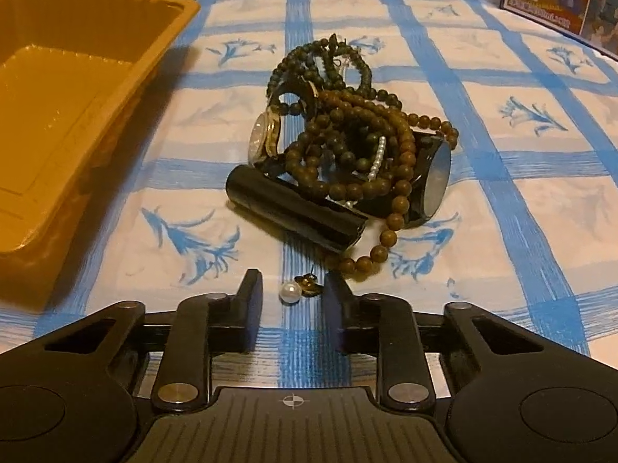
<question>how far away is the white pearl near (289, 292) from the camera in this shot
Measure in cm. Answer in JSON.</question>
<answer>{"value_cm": 16.5}</answer>
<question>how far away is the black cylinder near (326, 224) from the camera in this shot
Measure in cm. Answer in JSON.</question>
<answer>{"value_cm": 17.1}</answer>
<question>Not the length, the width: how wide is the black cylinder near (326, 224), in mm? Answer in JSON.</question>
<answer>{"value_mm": 17}</answer>
